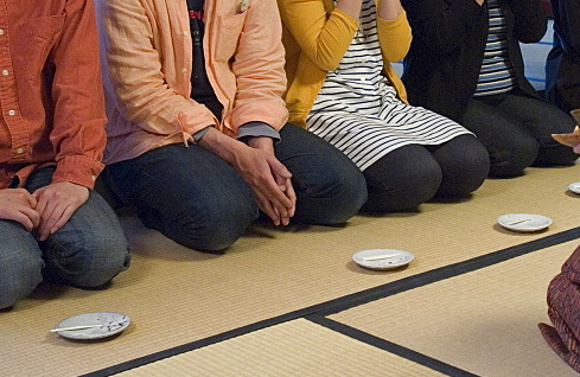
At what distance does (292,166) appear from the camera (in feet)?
10.6

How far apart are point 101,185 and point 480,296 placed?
4.74 feet

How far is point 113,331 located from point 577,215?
4.93 ft

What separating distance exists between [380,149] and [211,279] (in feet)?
2.51

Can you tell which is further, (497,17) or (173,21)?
(497,17)

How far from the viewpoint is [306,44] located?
11.2 feet

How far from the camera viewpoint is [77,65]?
2.87m

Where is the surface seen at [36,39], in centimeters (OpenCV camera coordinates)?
(-62, -37, 283)

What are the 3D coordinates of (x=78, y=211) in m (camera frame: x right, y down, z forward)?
(-0.50, 0.05, 2.78)

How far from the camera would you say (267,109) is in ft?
10.5

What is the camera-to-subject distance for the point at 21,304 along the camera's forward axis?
272 cm

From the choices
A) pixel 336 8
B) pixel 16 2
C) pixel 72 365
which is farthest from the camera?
pixel 336 8

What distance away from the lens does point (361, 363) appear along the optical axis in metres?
2.21

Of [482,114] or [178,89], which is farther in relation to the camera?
[482,114]

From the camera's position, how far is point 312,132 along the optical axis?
11.5 feet

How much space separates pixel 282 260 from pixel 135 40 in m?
0.73

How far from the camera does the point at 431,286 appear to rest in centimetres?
267

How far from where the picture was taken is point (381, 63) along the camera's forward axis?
367 cm

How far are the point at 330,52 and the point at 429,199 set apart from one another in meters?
0.55

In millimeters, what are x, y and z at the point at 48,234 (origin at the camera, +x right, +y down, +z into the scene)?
(-561, 105, 2722)

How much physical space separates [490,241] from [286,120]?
70 cm

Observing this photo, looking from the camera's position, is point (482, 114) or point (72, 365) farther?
point (482, 114)

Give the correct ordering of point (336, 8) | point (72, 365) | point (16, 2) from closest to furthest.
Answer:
point (72, 365) < point (16, 2) < point (336, 8)
